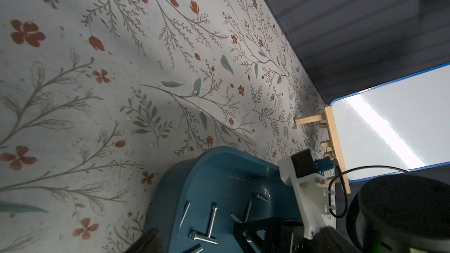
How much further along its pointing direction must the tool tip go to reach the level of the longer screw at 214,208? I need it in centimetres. About 9.7 centimetres, forward only.
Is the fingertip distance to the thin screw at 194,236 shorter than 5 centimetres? No.
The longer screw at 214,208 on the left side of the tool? Yes.
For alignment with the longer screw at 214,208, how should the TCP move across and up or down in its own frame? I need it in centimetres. Go 2.8 centimetres to the left and 8.9 centimetres down.
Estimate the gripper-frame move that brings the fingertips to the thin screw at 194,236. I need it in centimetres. The TCP reaches the thin screw at 194,236 after a tool-frame translation of 4.6 centimetres to the left, 9.1 centimetres down and 6.4 centimetres forward.
